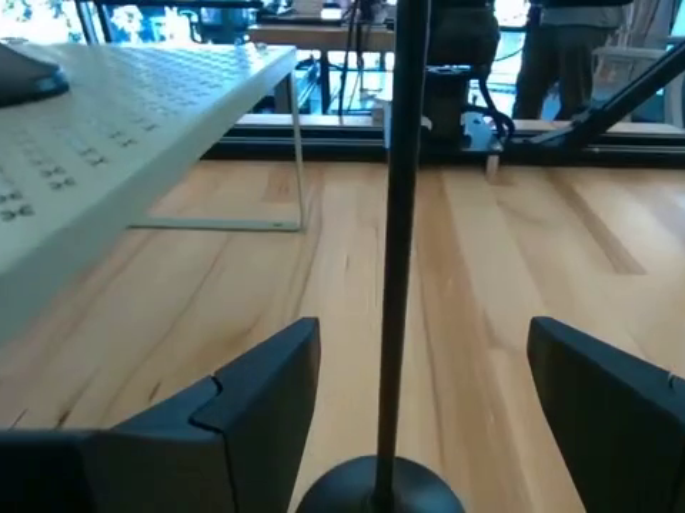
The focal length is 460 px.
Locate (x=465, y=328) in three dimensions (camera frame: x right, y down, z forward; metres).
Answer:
(0.078, 0.045, 0.284)

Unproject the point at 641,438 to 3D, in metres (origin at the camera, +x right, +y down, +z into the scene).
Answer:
(0.043, 0.026, 0.063)

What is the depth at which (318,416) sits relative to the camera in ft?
0.758

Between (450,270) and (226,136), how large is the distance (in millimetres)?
360

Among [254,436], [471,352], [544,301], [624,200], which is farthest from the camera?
[624,200]

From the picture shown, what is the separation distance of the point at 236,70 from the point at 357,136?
0.331m

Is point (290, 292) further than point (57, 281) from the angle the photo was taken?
Yes

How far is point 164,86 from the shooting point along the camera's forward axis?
224mm

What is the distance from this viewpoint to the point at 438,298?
1.022 feet

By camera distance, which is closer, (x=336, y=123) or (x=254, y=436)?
(x=254, y=436)

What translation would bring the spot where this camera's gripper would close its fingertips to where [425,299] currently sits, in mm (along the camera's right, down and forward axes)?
(37, 9, 203)

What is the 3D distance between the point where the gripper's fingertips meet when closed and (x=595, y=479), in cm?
4.4

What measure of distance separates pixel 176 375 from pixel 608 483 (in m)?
0.234

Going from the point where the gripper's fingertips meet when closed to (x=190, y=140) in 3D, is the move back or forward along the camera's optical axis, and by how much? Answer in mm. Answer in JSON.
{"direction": "forward", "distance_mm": 57}

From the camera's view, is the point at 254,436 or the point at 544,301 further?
the point at 544,301

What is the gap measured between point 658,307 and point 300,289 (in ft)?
0.803

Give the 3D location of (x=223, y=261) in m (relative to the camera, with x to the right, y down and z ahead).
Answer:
(-0.090, 0.004, 0.363)

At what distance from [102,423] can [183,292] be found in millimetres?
110

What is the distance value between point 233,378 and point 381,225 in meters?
0.339

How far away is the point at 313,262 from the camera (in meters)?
0.356

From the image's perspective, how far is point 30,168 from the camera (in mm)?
133

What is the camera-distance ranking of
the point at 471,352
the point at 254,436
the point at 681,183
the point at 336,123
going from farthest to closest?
the point at 336,123
the point at 681,183
the point at 471,352
the point at 254,436

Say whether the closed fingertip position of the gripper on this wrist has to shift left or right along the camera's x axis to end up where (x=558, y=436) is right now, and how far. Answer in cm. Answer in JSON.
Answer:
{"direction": "right", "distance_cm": 2.3}

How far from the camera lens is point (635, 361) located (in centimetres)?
7.5

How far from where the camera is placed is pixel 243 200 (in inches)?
18.08

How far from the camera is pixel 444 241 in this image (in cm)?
37.8

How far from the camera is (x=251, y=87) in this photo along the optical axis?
235mm
